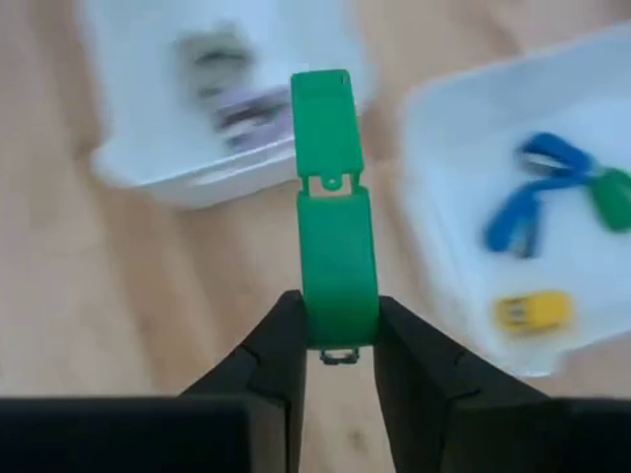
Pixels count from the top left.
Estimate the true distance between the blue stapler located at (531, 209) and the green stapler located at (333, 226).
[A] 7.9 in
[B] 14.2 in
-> [A] 7.9 in
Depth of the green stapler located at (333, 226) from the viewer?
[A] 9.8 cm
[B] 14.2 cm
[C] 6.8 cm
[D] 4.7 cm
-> [A] 9.8 cm
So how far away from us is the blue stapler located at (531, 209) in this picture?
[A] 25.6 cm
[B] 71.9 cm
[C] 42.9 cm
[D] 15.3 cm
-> [A] 25.6 cm
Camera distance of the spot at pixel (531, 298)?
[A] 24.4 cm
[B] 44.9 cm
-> [A] 24.4 cm
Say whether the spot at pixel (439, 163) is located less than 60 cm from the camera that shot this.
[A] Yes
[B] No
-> [A] Yes
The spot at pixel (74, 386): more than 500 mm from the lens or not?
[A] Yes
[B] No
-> [B] No
